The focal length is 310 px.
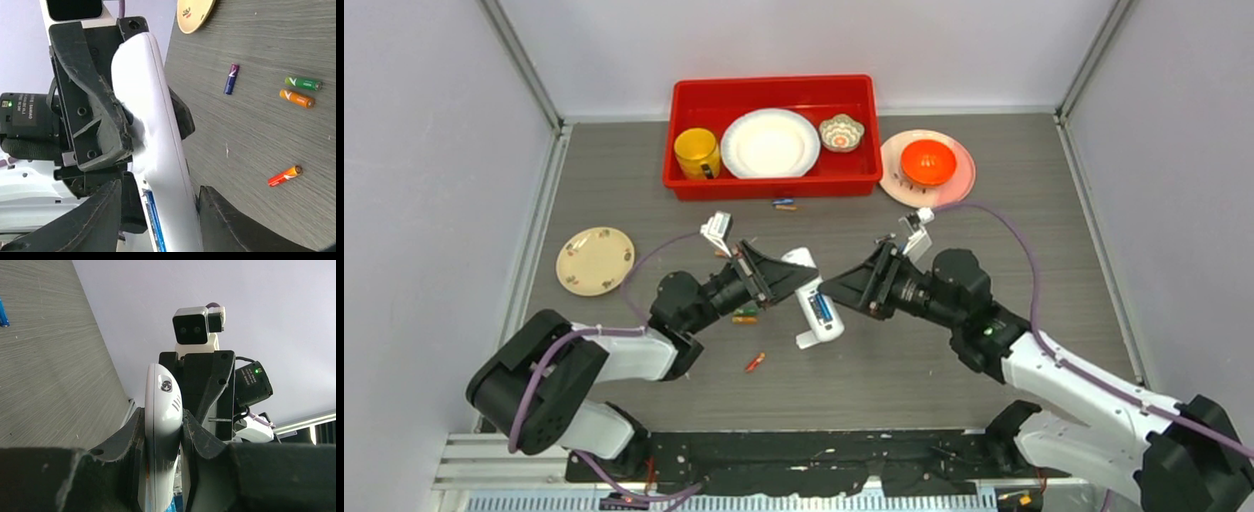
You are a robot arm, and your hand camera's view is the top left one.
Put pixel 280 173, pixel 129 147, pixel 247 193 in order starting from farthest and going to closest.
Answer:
1. pixel 247 193
2. pixel 280 173
3. pixel 129 147

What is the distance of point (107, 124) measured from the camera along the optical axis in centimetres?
15.8

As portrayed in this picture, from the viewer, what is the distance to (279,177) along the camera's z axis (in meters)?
0.332

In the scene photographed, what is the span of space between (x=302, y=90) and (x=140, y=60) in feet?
0.789

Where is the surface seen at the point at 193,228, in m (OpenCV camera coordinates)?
(0.012, 0.048, 0.144)

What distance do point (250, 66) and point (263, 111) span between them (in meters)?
0.070

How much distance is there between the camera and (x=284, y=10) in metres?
0.372

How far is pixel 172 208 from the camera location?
143 millimetres

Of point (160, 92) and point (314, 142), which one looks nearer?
point (160, 92)

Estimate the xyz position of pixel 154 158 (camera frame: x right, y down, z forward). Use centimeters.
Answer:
(-0.6, 1.5, 14.2)

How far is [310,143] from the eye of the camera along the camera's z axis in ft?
1.029

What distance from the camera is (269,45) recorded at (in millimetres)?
388

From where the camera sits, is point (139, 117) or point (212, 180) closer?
point (139, 117)

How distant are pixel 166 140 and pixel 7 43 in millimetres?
621

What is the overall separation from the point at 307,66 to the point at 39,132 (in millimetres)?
273

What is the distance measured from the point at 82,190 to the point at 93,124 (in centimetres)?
19.6

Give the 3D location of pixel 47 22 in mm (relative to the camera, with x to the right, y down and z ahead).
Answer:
(-93, -80, 246)

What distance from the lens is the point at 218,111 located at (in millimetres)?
477

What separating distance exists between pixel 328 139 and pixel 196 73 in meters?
0.296

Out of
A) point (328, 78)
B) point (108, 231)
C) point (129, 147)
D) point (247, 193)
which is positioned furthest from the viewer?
point (247, 193)

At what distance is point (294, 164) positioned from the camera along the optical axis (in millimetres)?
327

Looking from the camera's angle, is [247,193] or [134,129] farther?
[247,193]

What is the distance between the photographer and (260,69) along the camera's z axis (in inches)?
15.74
